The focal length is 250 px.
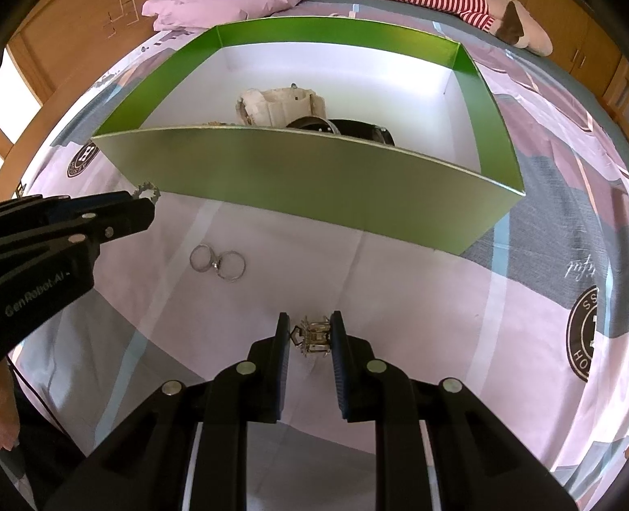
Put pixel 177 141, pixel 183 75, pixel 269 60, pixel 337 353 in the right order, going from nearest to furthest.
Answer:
1. pixel 337 353
2. pixel 177 141
3. pixel 183 75
4. pixel 269 60

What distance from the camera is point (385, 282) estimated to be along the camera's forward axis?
14.3 centimetres

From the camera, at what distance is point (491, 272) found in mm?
141

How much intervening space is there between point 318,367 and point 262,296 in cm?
5.2

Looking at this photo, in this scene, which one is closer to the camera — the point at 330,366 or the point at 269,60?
the point at 330,366

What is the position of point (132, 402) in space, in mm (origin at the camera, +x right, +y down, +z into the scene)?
(-126, 102, 116)

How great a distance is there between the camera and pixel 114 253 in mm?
159

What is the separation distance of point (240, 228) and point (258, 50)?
233 millimetres

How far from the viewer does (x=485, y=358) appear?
0.395 ft

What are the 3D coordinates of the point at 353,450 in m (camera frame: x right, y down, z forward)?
(0.022, 0.108, 0.107)

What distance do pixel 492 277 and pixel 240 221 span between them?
17.8 cm

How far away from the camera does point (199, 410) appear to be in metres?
0.060

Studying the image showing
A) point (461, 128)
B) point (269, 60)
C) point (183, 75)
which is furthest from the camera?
point (269, 60)

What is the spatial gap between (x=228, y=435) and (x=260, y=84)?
0.298 metres

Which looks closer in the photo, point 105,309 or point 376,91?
point 105,309

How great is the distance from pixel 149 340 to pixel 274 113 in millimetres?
181

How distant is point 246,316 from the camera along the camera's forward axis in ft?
0.458

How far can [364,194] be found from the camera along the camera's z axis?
0.396 feet

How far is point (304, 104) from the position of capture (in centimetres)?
16.0

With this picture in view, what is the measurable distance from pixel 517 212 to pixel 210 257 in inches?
9.51

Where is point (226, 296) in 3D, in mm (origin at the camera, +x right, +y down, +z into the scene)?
(-53, 25, 144)

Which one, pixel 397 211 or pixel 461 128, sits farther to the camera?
pixel 461 128

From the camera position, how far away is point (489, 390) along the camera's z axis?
0.112 m
